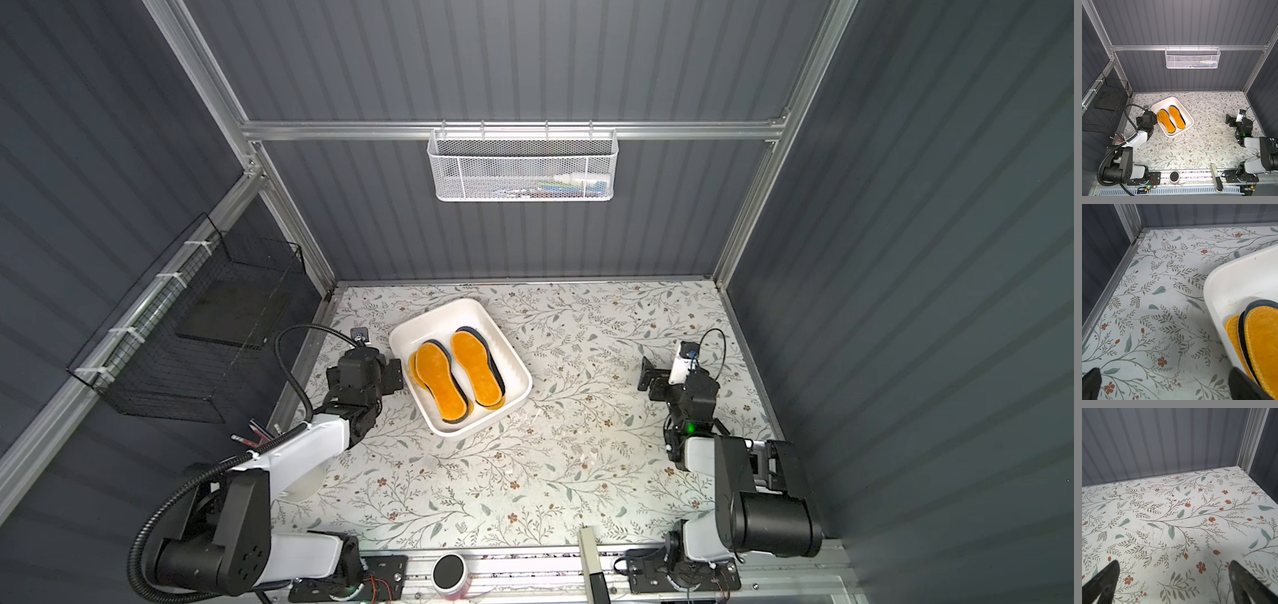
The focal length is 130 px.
From the wrist cam's viewpoint, getting the tool on the storage box @ [1260, 270] means going up.
The camera is separated from the storage box @ [1260, 270] by 0.205 m.
To line the gripper up with the storage box @ [1260, 270], it needs to move 0.151 m to the right.
